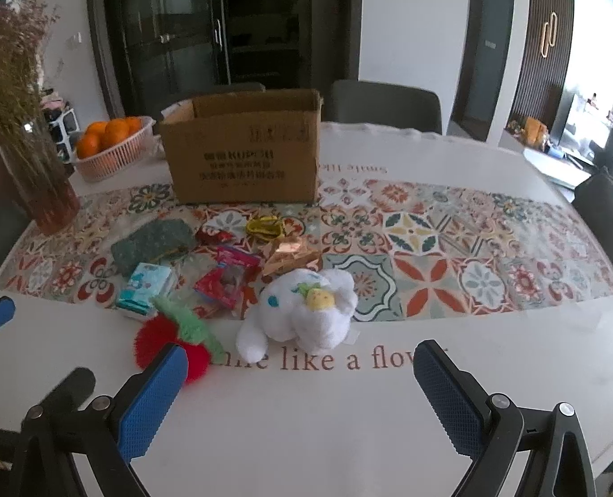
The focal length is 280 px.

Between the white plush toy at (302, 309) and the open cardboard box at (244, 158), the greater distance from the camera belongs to the open cardboard box.
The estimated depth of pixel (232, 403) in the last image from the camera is 23 centimeters.
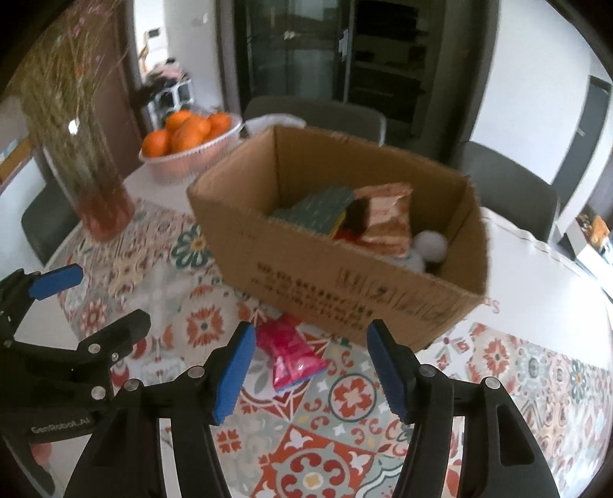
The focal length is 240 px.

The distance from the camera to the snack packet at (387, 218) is 23 centimeters.
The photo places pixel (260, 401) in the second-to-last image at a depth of 23 centimeters.
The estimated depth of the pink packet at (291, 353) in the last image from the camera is 22 centimeters.
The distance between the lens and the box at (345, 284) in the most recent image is 16 centimeters.
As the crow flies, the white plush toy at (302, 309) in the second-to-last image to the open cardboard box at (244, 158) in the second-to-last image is 24 centimeters.
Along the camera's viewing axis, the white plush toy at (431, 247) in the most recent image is 22 centimeters out.
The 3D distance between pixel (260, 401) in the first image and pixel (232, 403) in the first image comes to 3 centimeters.
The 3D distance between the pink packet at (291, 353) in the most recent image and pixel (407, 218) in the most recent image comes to 18 centimeters.
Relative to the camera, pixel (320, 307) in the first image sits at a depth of 23 centimeters.
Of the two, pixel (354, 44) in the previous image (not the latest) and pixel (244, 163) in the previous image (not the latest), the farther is pixel (354, 44) in the previous image (not the latest).
